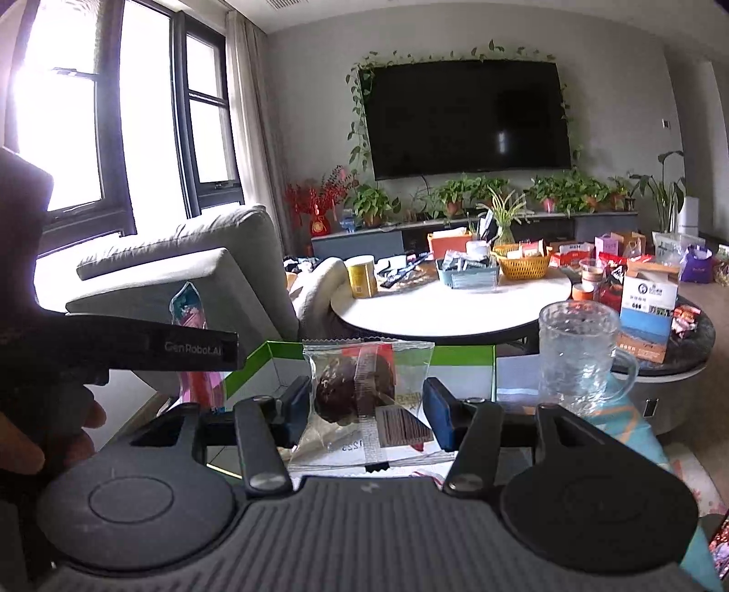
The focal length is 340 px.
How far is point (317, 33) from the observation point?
207.9 centimetres

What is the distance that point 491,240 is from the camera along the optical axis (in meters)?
1.230

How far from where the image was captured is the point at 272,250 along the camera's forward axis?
27.95 inches

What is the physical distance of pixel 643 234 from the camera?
2.182m

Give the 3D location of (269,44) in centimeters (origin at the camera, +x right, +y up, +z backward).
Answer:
(-83.9, 217.9, -214.7)

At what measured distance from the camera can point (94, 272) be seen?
0.642 meters

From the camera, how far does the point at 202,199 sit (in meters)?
1.846

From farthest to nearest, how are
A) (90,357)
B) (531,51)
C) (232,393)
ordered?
1. (531,51)
2. (232,393)
3. (90,357)

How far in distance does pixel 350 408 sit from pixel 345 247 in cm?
240.9

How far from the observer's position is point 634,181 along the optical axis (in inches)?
82.22

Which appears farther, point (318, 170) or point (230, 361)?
point (318, 170)

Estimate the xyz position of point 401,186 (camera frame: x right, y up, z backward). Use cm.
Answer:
(25.3, 90.0, -248.6)

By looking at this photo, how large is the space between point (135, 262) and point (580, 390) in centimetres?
82.9

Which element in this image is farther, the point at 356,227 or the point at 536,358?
the point at 356,227

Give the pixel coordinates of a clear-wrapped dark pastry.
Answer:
[365, 390]

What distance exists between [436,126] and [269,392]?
2420 millimetres

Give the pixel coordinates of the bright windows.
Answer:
(68, 122)

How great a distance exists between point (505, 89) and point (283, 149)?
1.819 meters

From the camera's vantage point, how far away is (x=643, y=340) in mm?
586
